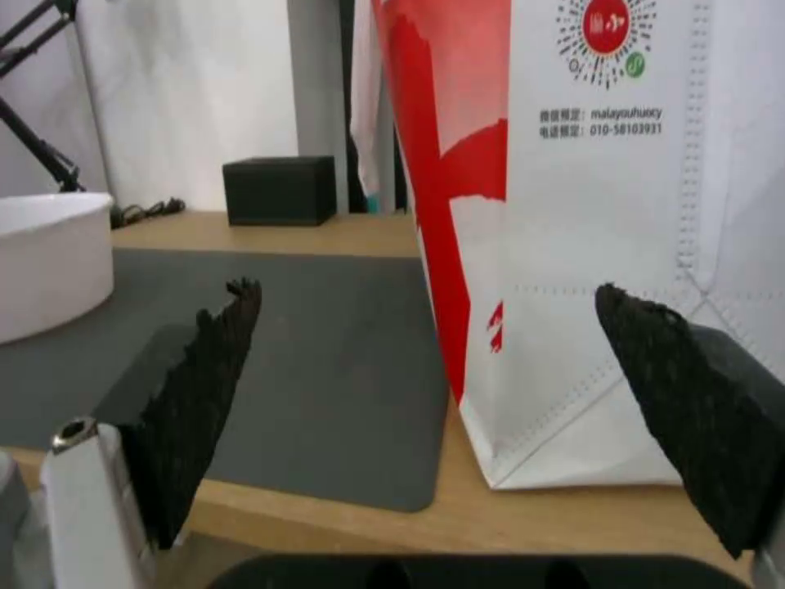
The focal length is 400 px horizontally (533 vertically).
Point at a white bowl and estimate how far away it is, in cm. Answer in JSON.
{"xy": [56, 236], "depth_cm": 42.1}
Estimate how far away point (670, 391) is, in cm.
9.2
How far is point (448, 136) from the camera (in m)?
0.228
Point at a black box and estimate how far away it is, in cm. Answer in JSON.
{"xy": [271, 191], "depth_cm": 79.4}
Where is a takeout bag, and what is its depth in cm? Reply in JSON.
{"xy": [593, 141], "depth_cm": 21.2}
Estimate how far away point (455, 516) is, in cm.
25.1
